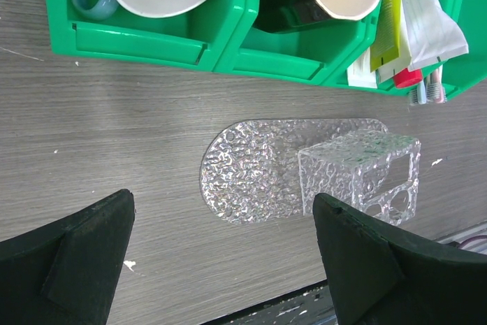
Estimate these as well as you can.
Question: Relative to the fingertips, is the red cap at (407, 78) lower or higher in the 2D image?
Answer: Higher

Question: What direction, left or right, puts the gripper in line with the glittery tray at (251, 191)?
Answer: right

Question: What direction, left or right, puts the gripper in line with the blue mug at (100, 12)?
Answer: left

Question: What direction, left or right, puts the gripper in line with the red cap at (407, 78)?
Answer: right

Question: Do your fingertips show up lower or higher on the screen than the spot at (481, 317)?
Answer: Higher

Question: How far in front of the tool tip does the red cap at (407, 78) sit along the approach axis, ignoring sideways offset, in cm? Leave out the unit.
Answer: 18.5

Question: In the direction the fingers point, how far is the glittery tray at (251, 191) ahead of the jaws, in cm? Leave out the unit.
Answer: 10.8

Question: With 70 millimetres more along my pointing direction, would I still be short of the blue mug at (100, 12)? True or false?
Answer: True

